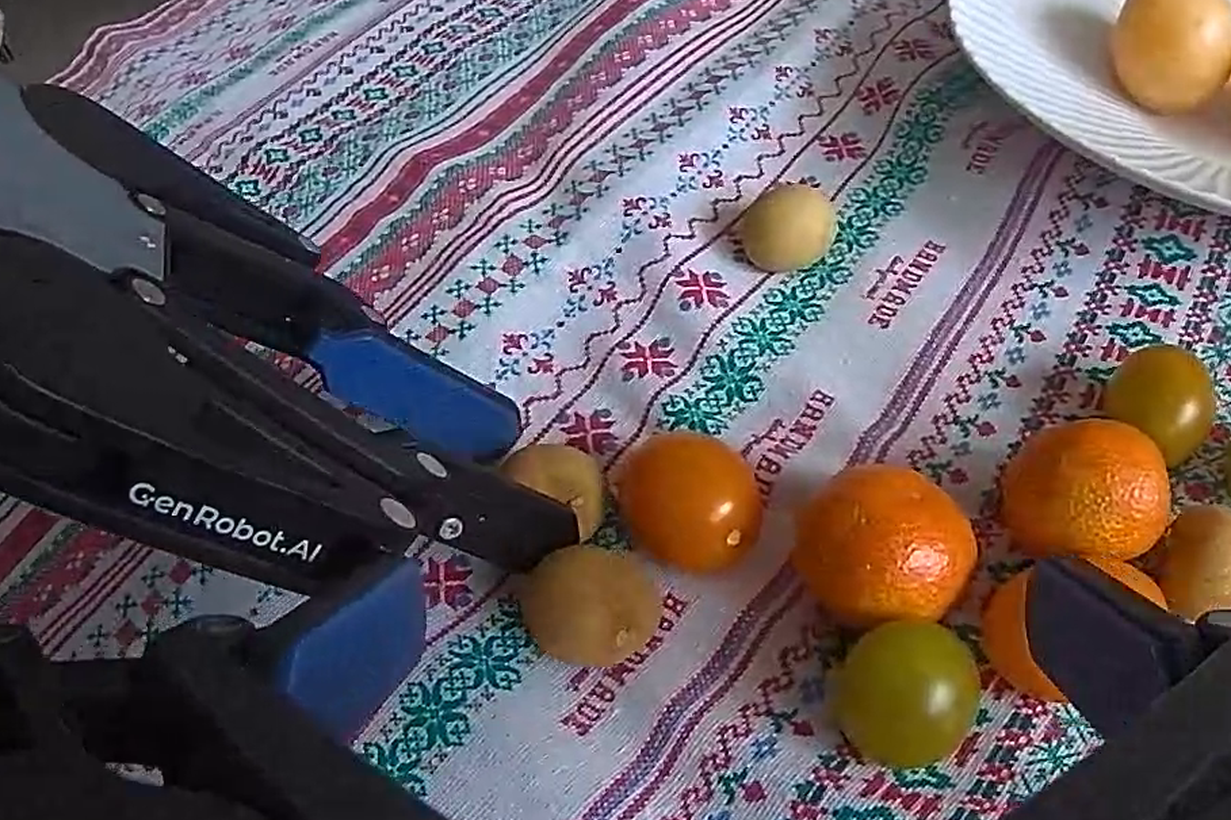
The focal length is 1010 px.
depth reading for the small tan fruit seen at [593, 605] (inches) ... 8.1
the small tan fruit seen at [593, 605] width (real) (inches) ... 1.1
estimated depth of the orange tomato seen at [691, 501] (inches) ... 8.6
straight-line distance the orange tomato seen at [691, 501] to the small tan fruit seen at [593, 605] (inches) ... 1.2
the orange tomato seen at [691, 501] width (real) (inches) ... 1.4
